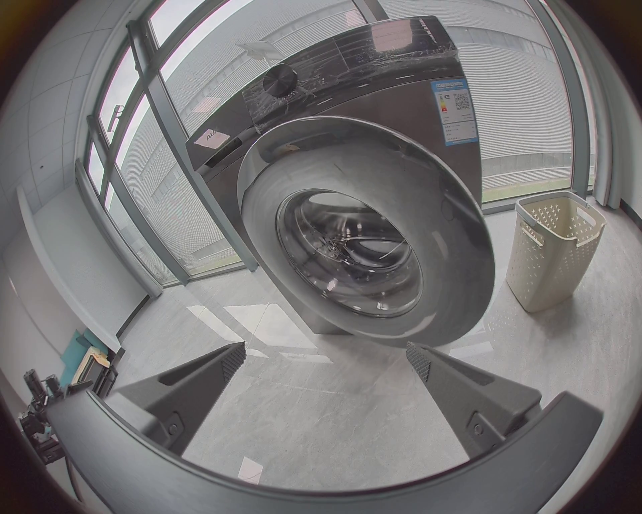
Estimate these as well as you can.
which of the surface at (276, 411) and the surface at (195, 255) does the camera see from farther away
The surface at (195, 255)
which of the surface at (291, 310) and the surface at (319, 341) does the camera see from farther away
The surface at (291, 310)
which of the surface at (334, 411) and the surface at (251, 288) does the camera see from farther away
The surface at (251, 288)
